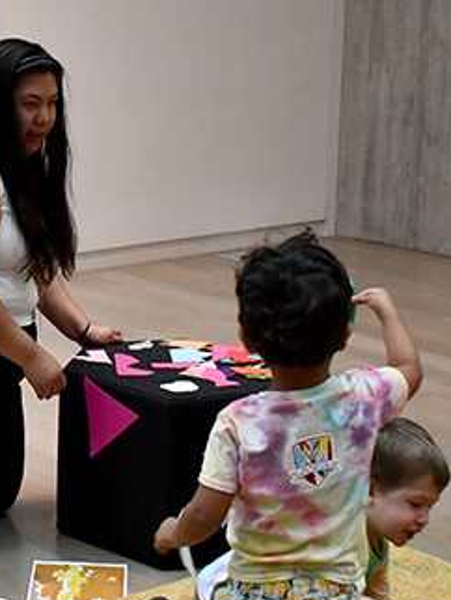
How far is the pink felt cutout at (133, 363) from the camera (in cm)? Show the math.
Edges: (115, 371), (153, 372)
True span ≈ 8.1 cm
Span in the image = √((153 - 115)² + (372 - 371)²) = 38 px
Focal length ≈ 1520 px
Distance from the camera = focal length · true span / span in the image = 1520 · 8.1 / 38 = 324.0 cm
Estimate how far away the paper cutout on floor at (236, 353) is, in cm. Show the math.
Edges: (212, 353), (261, 359)
True span ≈ 11.1 cm
Span in the image = √((261 - 212)² + (359 - 353)²) = 49 px
Distance from the camera = focal length · true span / span in the image = 1520 · 11.1 / 49 = 344.3 cm
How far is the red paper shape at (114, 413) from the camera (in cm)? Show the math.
Edges: (90, 379), (90, 458)
True span ≈ 16.2 cm
Span in the image = 458 - 379 = 79 px
Distance from the camera = focal length · true span / span in the image = 1520 · 16.2 / 79 = 311.7 cm
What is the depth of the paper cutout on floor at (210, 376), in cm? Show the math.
Edges: (188, 367), (238, 385)
True span ≈ 11.3 cm
Span in the image = √((238 - 188)² + (385 - 367)²) = 53 px
Distance from the camera = focal length · true span / span in the image = 1520 · 11.3 / 53 = 324.1 cm
